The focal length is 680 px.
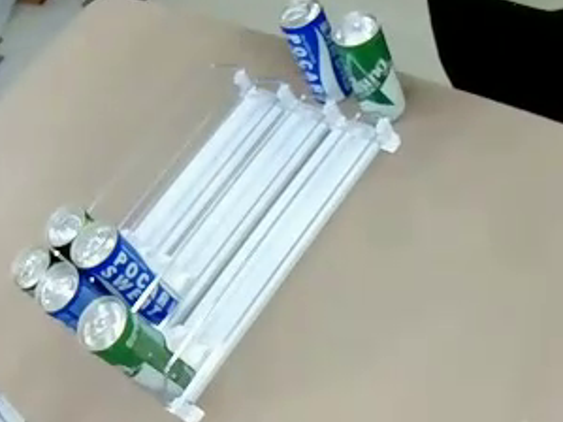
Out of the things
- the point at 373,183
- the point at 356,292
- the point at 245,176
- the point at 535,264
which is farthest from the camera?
the point at 245,176

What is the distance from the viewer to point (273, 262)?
71.6cm

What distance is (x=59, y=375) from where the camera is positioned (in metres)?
0.752

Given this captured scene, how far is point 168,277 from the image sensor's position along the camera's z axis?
75.6cm

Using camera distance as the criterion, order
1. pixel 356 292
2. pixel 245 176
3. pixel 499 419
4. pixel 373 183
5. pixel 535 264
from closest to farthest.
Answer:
pixel 499 419, pixel 535 264, pixel 356 292, pixel 373 183, pixel 245 176

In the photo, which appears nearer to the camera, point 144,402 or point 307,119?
point 144,402

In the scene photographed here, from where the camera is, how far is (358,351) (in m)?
0.633

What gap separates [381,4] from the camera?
87.68 inches

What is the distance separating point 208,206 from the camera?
31.30 inches

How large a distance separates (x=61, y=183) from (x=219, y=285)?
34.5cm

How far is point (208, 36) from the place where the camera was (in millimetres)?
990

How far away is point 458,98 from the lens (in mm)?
751

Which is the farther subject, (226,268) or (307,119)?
(307,119)

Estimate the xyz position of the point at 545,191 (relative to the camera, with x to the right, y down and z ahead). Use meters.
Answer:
(0.262, -0.021, 0.649)

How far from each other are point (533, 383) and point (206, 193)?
0.433 m

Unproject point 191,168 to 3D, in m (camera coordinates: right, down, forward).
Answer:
(-0.112, -0.052, 0.838)

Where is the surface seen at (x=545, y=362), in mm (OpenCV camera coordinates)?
(230, 133, 559)

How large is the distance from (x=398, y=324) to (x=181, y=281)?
0.818ft

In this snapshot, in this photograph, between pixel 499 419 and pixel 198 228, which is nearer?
pixel 499 419

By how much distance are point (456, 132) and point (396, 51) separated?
142.3cm

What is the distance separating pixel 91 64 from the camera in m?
1.072

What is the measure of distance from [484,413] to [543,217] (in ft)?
0.666

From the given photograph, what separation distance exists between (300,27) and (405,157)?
0.597ft
